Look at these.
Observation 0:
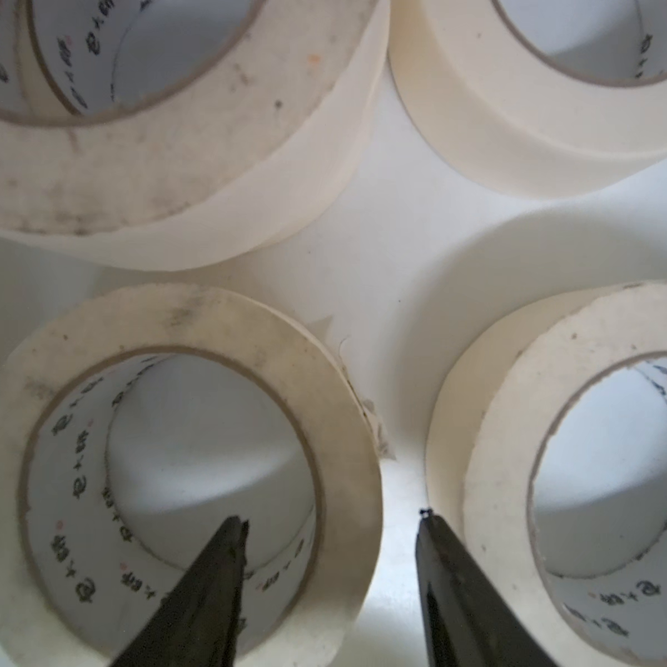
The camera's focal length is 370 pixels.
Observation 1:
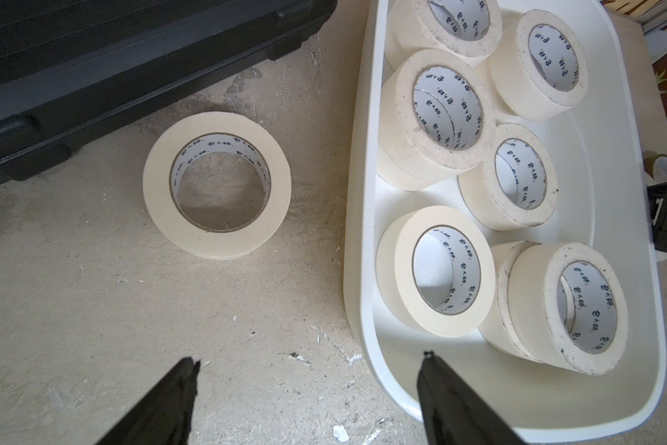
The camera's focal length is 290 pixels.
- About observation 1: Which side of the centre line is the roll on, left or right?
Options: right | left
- left
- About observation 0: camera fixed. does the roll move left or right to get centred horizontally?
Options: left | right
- left
